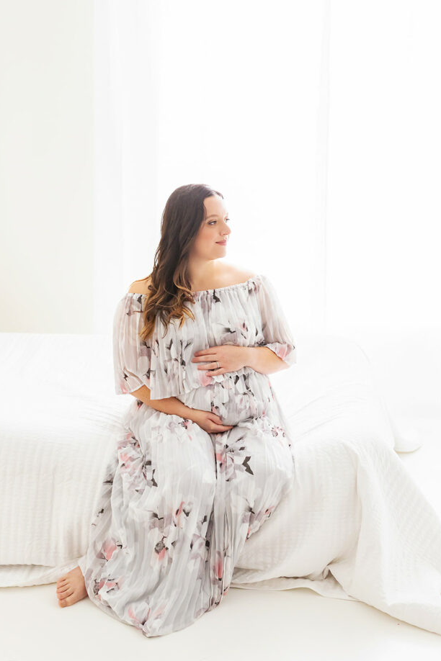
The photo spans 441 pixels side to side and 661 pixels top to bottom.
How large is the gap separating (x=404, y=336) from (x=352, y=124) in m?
1.13

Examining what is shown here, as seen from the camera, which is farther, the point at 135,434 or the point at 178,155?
the point at 178,155

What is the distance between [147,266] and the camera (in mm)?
3794

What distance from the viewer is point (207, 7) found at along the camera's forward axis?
345 cm

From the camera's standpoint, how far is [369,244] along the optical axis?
3.38 m

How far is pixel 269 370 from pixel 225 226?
0.43 m

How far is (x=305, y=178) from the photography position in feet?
11.3

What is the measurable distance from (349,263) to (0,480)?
7.25ft

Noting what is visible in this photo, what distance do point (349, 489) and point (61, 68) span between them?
9.90 feet

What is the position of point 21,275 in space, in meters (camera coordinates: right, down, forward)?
(-1.19, -0.33, 3.91)

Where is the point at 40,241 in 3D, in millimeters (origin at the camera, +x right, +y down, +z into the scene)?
(-1066, -528, 3855)

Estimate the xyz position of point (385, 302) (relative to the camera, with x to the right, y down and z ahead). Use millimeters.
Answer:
(866, -146, 3422)

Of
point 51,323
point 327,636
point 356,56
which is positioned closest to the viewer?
point 327,636

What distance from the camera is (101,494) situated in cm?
176

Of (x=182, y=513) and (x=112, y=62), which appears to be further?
(x=112, y=62)

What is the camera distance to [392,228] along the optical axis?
3331 mm

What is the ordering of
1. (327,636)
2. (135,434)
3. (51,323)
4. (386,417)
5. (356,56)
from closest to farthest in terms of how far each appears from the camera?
(327,636) → (135,434) → (386,417) → (356,56) → (51,323)

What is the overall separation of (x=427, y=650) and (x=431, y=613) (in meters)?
0.09

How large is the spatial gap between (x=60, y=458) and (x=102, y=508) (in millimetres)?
187

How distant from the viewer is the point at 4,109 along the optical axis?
373cm

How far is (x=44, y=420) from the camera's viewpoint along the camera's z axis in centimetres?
193

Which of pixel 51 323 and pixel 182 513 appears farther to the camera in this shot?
pixel 51 323

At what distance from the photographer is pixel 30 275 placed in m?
3.90
